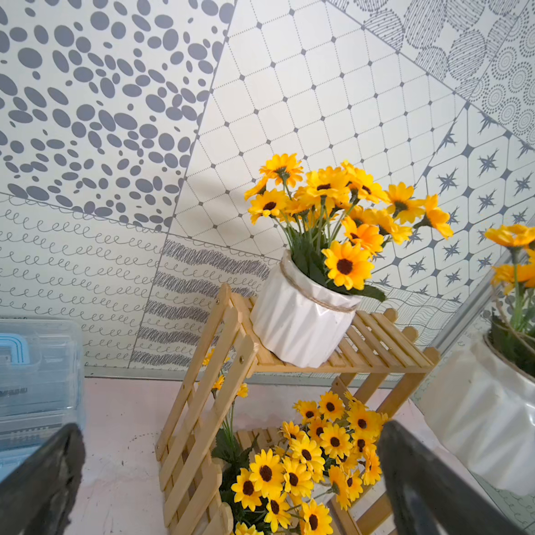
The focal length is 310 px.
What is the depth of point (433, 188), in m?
0.579
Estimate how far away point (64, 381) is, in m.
0.391
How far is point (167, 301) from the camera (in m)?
0.536
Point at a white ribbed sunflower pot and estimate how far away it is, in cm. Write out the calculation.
Position in the image: (487, 407)
Edge pixels: (476, 473), (532, 377)
Apparent size = √((532 - 476)² + (473 - 377)²) = 111 px
Physical size ≈ 8.2 cm
Depth = focal length × physical size / apparent size = 310 × 8.2 / 111 = 22.9 cm
